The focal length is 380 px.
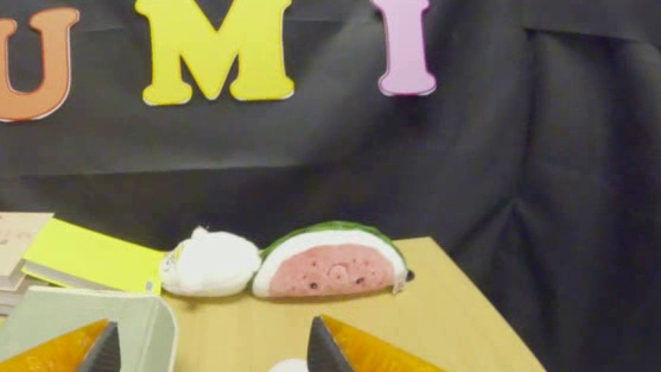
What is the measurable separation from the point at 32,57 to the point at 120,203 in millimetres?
457

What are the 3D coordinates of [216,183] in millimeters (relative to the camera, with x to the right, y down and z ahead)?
(-260, -6, 852)

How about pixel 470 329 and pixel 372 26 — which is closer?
pixel 470 329

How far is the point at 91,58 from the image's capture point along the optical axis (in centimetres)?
66.5

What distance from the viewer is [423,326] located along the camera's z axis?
0.630m

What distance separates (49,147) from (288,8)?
66.5 centimetres

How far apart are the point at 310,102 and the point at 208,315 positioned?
56.0cm

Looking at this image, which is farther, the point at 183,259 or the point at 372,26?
the point at 372,26

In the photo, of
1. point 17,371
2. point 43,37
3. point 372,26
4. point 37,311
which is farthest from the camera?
point 372,26

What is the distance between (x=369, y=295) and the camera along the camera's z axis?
0.724 metres

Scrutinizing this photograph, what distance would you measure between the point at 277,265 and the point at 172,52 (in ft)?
1.799

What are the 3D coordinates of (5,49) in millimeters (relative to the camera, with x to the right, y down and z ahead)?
(-708, -367, 576)

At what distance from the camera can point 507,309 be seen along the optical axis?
3.579ft

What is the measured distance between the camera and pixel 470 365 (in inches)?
20.46

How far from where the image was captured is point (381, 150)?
95.5 cm

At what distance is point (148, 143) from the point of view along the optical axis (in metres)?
0.772

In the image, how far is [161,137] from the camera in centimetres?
77.8

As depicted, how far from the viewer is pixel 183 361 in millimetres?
485

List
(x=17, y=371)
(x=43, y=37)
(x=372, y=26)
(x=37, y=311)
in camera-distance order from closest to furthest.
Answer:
1. (x=17, y=371)
2. (x=37, y=311)
3. (x=43, y=37)
4. (x=372, y=26)

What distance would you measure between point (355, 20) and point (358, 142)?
1.090 feet

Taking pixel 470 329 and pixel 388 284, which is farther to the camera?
pixel 388 284

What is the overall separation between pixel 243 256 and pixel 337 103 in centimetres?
45.0

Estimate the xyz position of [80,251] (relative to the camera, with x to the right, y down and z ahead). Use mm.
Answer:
(-446, 145, 579)
